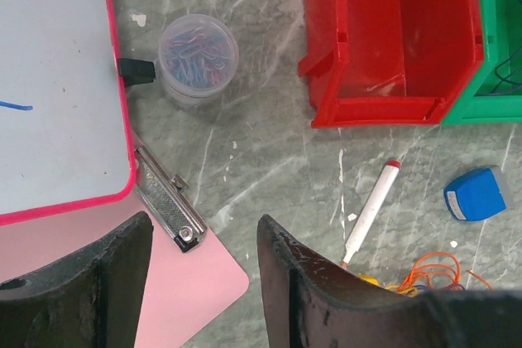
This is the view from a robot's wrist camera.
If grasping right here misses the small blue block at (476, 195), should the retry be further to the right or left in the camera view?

right

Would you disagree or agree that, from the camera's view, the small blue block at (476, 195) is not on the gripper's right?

disagree

